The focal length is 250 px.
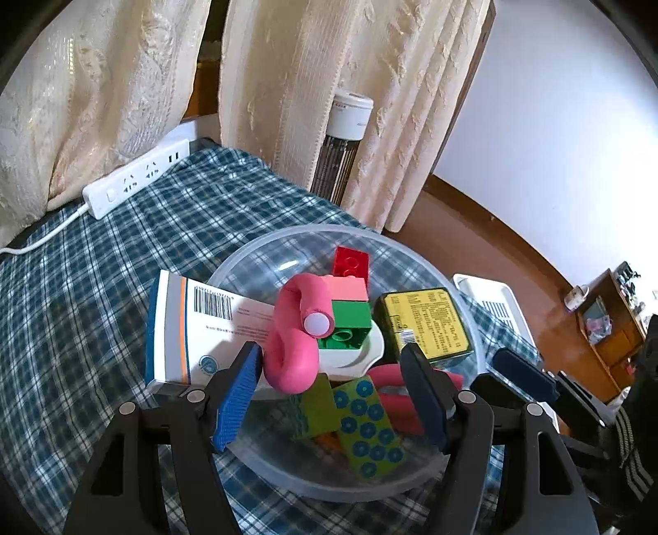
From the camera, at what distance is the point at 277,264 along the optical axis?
228 millimetres

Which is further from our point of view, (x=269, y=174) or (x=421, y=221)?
(x=421, y=221)

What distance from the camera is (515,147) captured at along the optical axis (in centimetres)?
157.8

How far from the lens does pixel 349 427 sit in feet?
0.393

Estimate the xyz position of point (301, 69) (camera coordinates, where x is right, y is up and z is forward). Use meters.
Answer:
(-0.049, 0.359, 0.323)

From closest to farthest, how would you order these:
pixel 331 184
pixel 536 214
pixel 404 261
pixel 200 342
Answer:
pixel 200 342 → pixel 404 261 → pixel 331 184 → pixel 536 214

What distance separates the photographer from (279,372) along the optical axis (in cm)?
10.1

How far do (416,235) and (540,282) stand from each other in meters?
1.454

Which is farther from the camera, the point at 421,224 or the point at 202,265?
the point at 421,224

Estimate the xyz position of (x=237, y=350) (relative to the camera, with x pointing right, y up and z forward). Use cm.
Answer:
(-5.1, -3.9, 12.8)

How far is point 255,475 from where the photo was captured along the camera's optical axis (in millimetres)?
118

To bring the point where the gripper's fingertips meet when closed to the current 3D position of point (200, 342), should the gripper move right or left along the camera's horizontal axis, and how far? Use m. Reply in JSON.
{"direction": "left", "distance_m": 0.065}

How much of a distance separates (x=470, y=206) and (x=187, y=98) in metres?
2.532

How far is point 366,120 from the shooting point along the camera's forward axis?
0.479m

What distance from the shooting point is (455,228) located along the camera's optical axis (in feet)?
6.321

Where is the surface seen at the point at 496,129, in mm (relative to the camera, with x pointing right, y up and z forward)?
(1486, 1334, 1611)

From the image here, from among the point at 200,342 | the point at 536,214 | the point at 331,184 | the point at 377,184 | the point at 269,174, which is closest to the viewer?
the point at 200,342

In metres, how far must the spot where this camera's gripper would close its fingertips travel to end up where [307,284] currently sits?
0.034

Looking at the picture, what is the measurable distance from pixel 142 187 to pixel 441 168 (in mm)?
2530

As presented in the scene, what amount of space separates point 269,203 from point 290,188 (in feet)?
0.166

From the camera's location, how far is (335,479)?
5.03 inches

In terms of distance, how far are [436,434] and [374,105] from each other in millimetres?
801

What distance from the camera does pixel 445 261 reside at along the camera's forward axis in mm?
1572

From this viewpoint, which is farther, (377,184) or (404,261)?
(377,184)

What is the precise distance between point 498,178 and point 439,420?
2.545 meters

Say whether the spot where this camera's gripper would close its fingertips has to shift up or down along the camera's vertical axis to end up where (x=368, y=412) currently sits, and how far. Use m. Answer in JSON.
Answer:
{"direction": "down", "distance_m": 0.039}

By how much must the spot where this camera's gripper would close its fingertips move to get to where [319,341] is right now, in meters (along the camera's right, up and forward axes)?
(-0.006, -0.006, 0.028)
